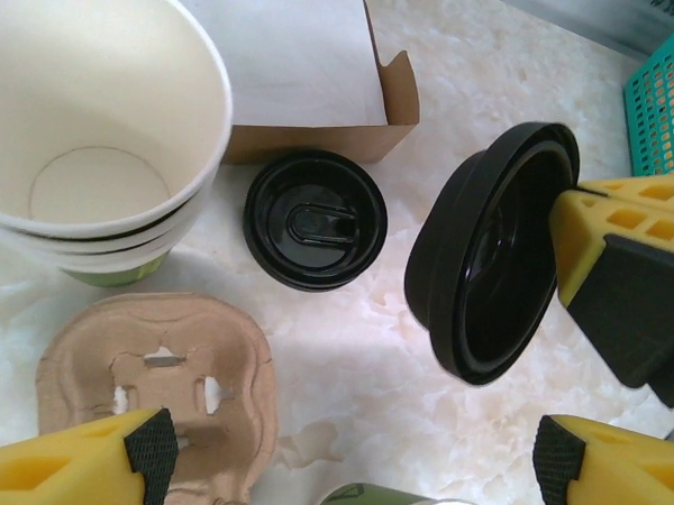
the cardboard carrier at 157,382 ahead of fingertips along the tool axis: 13 cm
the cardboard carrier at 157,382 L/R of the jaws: left
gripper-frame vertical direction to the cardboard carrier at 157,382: down
